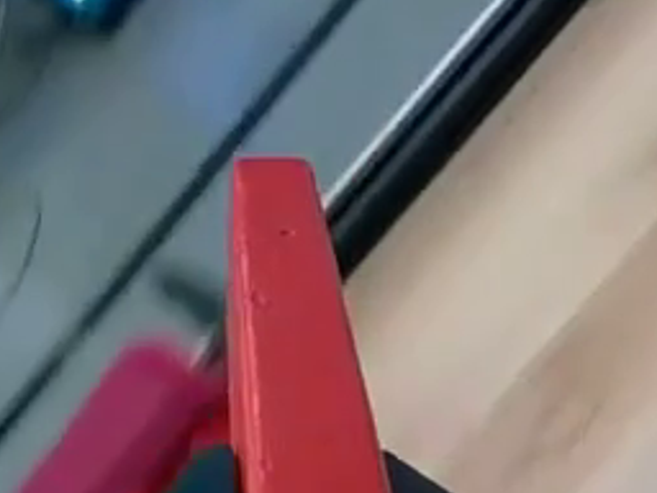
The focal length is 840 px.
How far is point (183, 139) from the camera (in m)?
2.095
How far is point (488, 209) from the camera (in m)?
0.338
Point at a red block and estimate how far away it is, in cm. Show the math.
Position in the image: (296, 399)
Endpoints: (238, 457), (379, 450)
Apparent span = sqrt((379 - 238)**2 + (457 - 450)**2) = 141 px
True span ~ 1.5 cm
Distance from the camera = focal length * true span / apparent span = 840 * 1.5 / 141 = 8.9 cm
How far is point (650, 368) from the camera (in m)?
0.270
